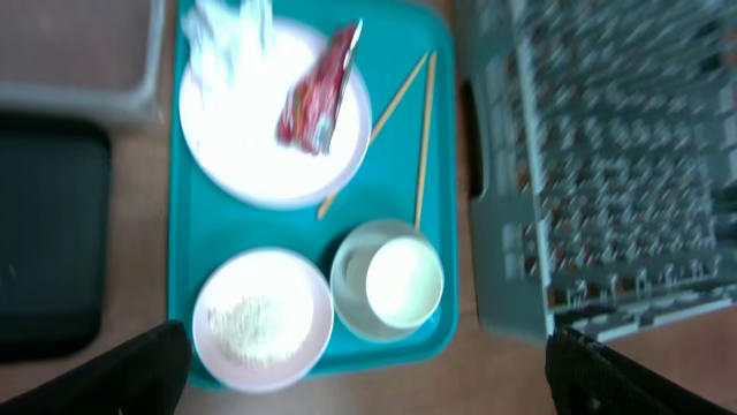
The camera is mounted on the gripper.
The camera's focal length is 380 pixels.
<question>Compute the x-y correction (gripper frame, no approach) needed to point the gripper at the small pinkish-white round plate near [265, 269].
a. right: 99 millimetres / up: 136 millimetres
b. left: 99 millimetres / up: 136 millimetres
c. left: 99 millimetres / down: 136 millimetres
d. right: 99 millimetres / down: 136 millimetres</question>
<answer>c</answer>
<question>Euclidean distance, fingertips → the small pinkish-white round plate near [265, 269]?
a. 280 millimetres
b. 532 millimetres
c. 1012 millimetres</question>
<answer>a</answer>
